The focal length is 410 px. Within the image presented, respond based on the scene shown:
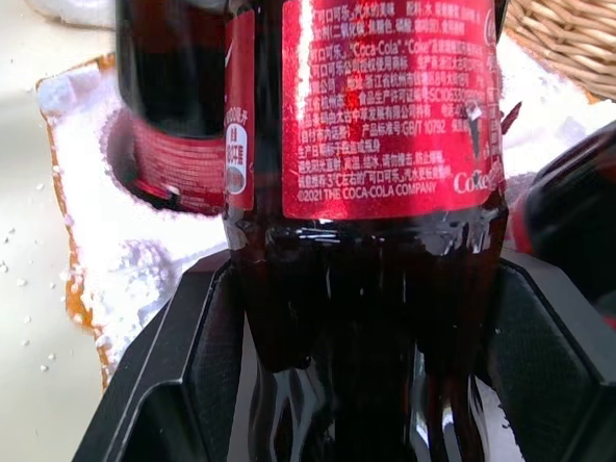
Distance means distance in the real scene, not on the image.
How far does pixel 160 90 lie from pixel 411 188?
0.268 feet

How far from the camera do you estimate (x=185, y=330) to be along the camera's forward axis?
0.065 m

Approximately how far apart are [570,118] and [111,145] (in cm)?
15.7

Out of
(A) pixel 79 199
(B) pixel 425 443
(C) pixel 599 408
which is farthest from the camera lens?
(A) pixel 79 199

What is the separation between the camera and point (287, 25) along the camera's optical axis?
63mm

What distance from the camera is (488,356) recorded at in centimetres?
8.5

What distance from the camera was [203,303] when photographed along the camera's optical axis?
0.233ft

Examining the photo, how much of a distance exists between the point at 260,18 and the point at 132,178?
84 mm

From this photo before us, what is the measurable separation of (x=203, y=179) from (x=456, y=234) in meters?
0.083

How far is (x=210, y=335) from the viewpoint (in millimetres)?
68

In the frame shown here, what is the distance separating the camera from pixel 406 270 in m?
0.065

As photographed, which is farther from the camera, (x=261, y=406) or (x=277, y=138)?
(x=261, y=406)

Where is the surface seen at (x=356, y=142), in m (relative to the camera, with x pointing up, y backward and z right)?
(0.013, -0.062, 0.007)

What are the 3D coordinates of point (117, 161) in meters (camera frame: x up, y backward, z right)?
(0.023, -0.133, -0.063)

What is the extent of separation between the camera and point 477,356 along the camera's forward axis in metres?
0.088

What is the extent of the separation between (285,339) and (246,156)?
0.034 meters

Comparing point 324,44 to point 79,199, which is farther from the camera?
point 79,199

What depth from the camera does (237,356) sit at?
0.085 metres

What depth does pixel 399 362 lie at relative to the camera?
0.074 metres

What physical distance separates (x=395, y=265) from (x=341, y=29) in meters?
0.036

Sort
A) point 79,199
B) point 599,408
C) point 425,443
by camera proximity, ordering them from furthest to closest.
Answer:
point 79,199 > point 425,443 > point 599,408

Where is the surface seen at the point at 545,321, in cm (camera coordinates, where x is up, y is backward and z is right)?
(-1.4, -6.6, 3.8)

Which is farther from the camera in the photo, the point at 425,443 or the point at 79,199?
the point at 79,199
